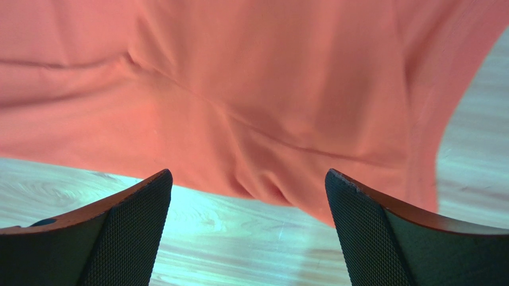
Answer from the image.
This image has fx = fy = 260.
1. Tell the distance of the fingers tips to the orange cloth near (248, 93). Tell me briefly.
That's about 7 centimeters.
